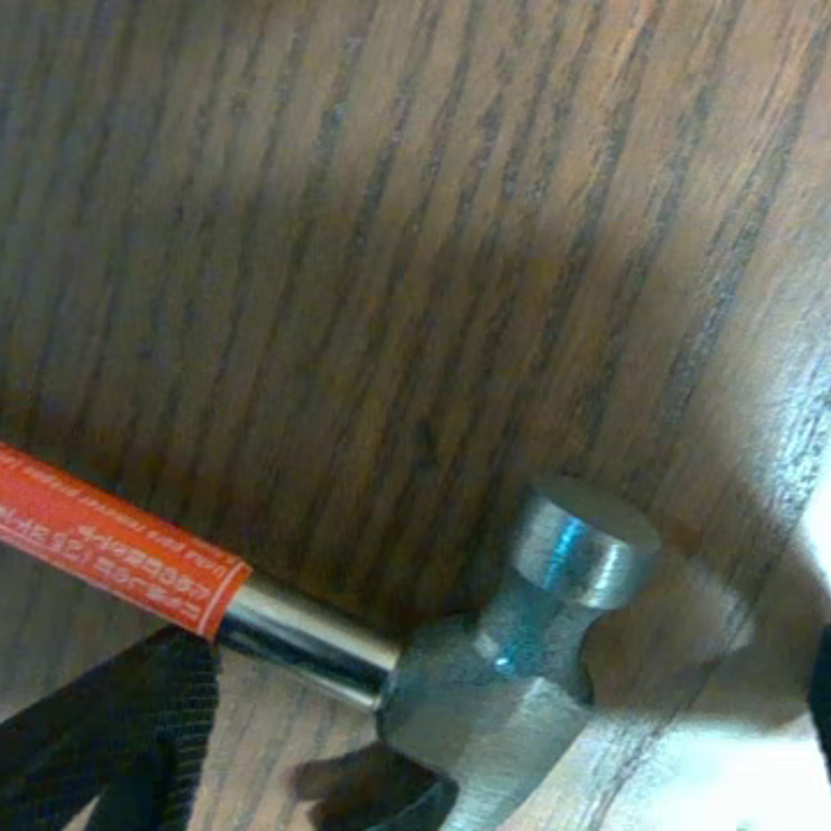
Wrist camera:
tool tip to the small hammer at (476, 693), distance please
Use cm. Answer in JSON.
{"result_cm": 1.1}
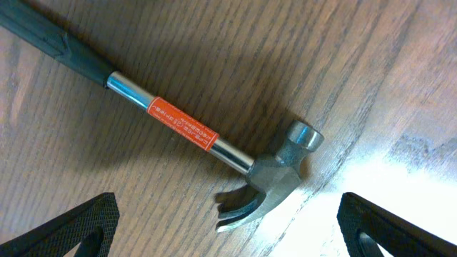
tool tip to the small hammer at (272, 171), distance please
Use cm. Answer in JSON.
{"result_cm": 2.8}
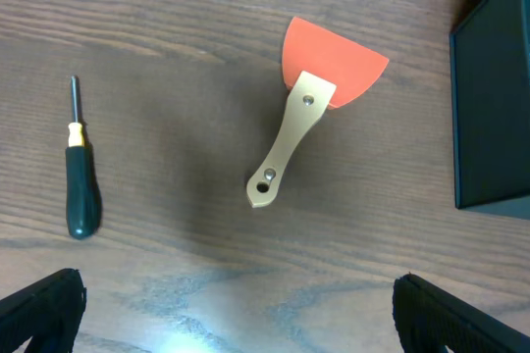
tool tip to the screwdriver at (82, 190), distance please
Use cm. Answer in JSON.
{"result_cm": 20.3}
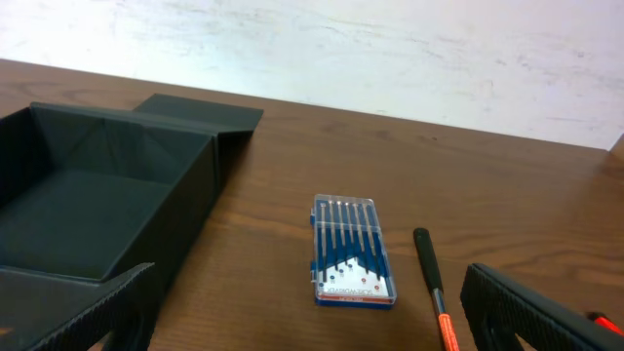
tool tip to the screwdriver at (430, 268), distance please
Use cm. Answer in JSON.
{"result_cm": 25.3}
